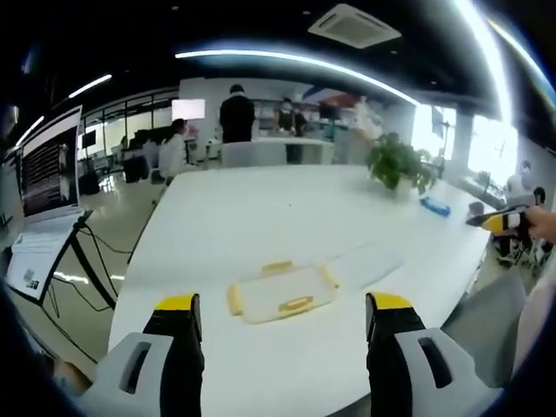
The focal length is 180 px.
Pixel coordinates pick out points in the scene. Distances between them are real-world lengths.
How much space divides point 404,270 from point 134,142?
17.317 feet

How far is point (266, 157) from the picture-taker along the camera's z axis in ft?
3.926

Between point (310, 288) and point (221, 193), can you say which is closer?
point (310, 288)

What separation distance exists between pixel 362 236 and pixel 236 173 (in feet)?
2.567

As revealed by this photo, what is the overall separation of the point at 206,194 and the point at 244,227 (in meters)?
0.317

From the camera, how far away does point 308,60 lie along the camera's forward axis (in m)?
2.987

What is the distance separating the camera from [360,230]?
0.520 metres

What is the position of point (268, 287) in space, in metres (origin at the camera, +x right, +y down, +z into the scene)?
(-0.027, 0.148, 0.326)

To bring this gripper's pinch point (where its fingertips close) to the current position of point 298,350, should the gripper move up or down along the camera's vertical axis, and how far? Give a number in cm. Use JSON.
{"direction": "down", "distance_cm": 15.8}

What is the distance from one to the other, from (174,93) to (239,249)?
5462mm

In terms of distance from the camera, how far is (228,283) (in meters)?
0.325

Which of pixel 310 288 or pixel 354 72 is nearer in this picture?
pixel 310 288

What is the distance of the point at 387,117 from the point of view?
15.838 ft

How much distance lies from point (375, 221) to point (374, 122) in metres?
1.379

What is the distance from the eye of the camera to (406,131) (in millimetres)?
4397

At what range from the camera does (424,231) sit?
0.521 m

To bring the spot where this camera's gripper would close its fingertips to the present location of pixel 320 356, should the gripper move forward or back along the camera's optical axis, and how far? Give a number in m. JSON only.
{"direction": "forward", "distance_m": 0.076}

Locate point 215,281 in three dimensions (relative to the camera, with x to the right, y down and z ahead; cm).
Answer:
(-13.1, 14.3, 32.4)

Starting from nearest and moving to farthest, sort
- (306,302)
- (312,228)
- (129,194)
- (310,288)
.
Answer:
1. (306,302)
2. (310,288)
3. (312,228)
4. (129,194)

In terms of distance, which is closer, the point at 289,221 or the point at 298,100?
the point at 289,221

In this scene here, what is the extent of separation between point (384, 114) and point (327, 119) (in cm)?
230.4

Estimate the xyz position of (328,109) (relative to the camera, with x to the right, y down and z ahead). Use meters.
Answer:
(1.241, -2.679, 4.410)

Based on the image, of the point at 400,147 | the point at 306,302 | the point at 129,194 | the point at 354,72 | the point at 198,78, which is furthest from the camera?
the point at 198,78

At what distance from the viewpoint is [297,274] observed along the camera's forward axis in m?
0.358

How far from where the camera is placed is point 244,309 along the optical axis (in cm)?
27.5

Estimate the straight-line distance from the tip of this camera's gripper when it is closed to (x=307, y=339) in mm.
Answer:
188

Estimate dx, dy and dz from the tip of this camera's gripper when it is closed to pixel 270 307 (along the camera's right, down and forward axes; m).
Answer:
(-0.019, 0.120, 0.159)
